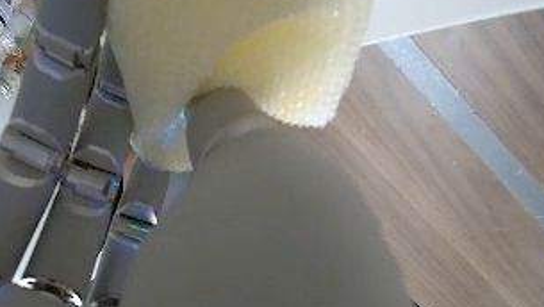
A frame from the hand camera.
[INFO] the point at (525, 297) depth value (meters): 0.39
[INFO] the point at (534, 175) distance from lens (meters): 0.25
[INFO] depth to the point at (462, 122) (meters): 0.24
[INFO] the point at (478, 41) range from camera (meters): 0.20
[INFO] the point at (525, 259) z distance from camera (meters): 0.33
